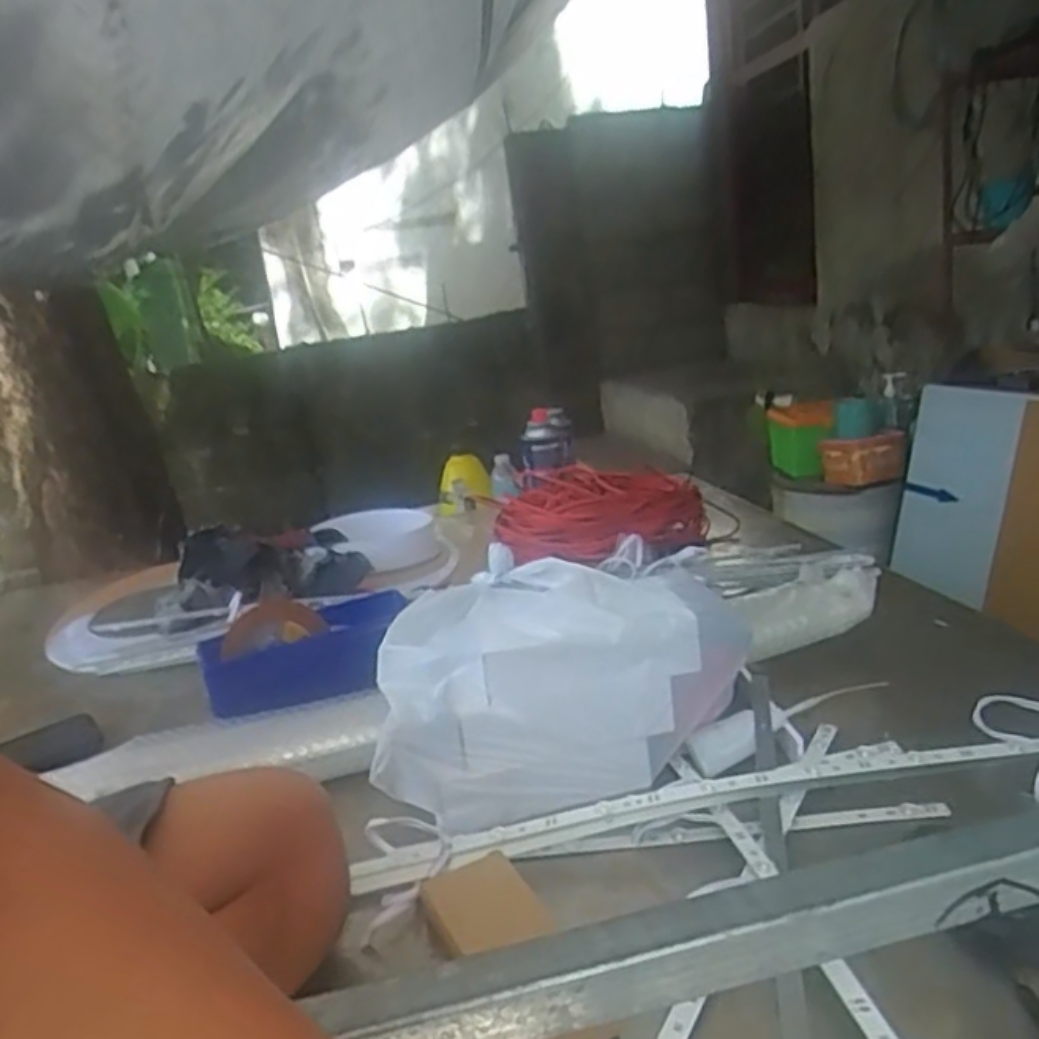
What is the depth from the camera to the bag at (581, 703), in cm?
71.8
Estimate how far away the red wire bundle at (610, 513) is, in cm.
128.7
